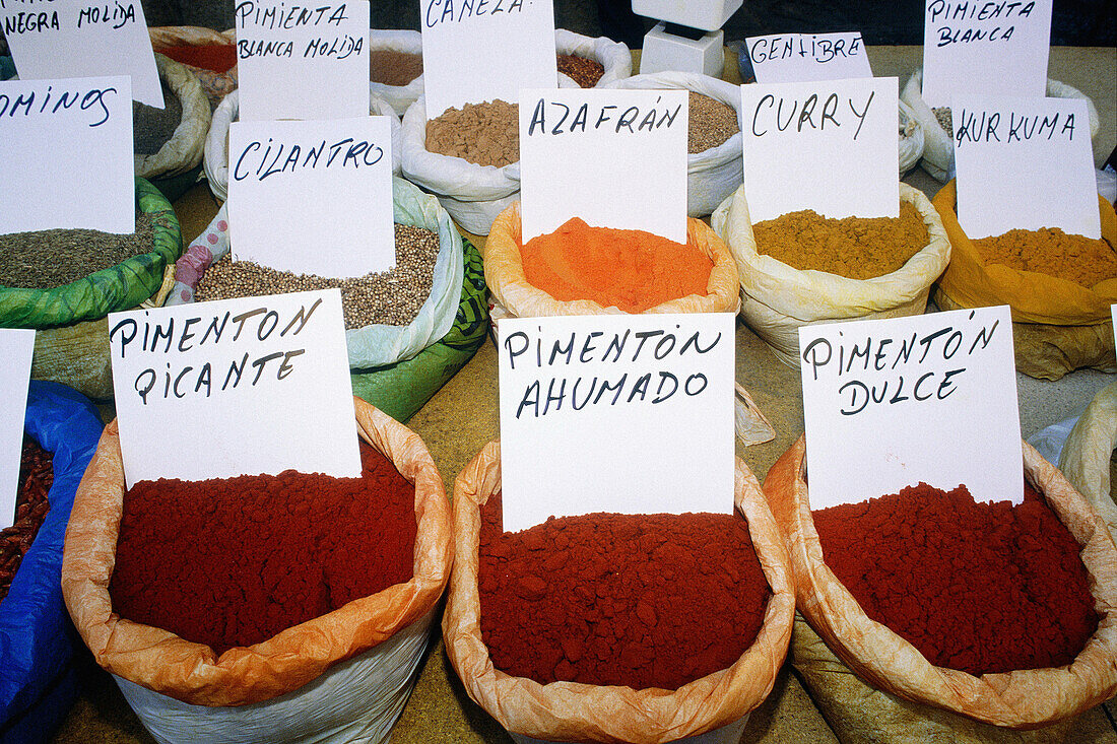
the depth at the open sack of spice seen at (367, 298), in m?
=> Around 0.99 m.
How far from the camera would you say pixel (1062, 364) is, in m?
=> Around 1.07 m.
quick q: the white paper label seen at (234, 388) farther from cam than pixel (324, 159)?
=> No.
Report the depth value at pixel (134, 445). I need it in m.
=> Around 0.77 m.
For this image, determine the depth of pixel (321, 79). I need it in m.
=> Around 1.17 m.
